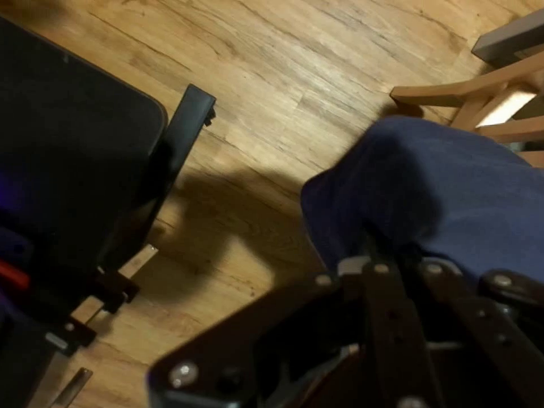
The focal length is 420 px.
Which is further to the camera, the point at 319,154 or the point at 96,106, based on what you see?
the point at 319,154

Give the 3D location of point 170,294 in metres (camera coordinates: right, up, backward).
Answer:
(-0.279, -0.254, -1.187)

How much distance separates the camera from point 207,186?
113.5cm

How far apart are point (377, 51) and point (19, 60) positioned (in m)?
0.928

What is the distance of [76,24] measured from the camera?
1.067 metres

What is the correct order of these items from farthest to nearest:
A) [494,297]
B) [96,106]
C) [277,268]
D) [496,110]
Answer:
[277,268], [496,110], [96,106], [494,297]

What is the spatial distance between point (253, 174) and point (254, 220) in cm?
12.7

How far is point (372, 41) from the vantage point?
1.086 m

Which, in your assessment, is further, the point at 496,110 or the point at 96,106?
the point at 496,110

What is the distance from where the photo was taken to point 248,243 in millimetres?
1166

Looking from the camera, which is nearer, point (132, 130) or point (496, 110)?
point (132, 130)

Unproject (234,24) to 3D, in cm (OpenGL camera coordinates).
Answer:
(-9.4, 45.8, -107.4)

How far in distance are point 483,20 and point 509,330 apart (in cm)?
123.2

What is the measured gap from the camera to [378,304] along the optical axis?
0.100m

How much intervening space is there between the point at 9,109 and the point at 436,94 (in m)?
0.734

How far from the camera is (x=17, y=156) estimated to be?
0.365m

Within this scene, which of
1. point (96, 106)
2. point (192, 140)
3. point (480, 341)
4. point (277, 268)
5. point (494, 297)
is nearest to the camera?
point (480, 341)

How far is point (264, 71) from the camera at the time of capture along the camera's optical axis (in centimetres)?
109.2

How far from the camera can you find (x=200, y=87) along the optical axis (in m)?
1.094

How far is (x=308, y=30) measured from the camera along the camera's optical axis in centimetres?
107.9

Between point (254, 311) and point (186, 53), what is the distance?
1.078 m

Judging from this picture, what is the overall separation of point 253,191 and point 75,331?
0.816 metres

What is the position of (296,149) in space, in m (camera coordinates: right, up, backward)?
(0.067, 0.148, -1.125)
